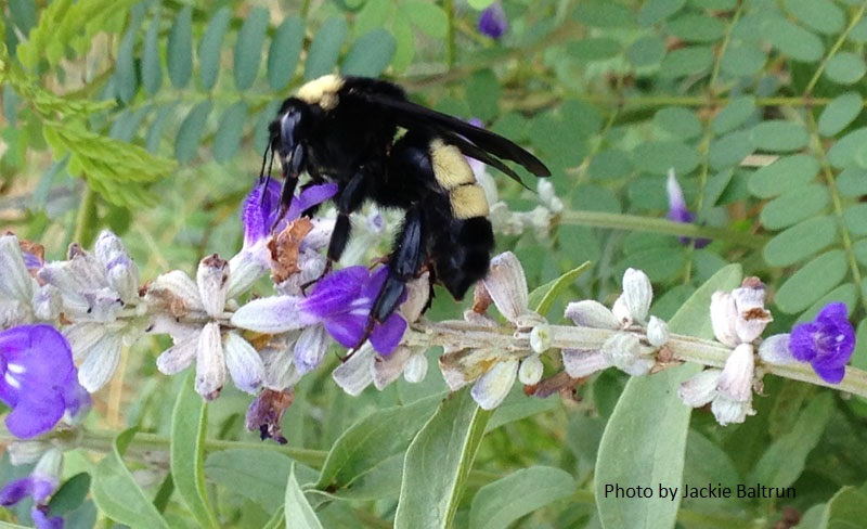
In camera coordinates, the black bumblebee at (397, 177) has a depth of 163 millimeters.
The camera depth at the purple flower at (330, 310) is 145 millimeters.
From the viewpoint of this photo, the surface at (413, 273) is 150 millimeters away.
The distance between the camera and the surface at (576, 317) comes out to 155 millimeters.
Relative to the camera, the surface at (129, 169) sits at a depth of 200 millimeters.
The distance between the lens and the surface at (17, 382) is 141 millimeters.
